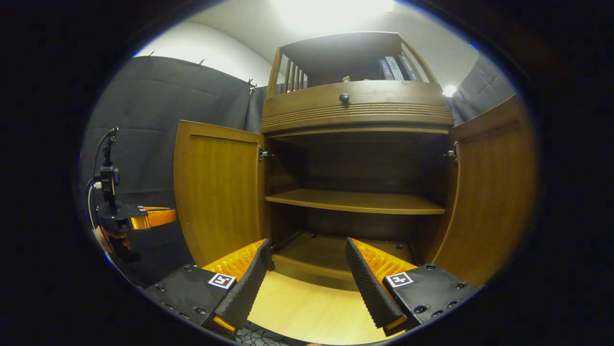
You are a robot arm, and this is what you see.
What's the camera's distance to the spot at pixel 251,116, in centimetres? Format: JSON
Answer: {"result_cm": 121.6}
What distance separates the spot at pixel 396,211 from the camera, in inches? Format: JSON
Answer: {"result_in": 13.4}
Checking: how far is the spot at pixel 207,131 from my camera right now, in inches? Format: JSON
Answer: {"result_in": 12.3}
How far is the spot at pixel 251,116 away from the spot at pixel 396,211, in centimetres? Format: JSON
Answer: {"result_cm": 134.2}
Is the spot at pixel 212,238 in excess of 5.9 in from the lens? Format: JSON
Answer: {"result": true}
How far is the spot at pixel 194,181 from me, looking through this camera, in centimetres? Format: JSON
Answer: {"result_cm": 29.6}
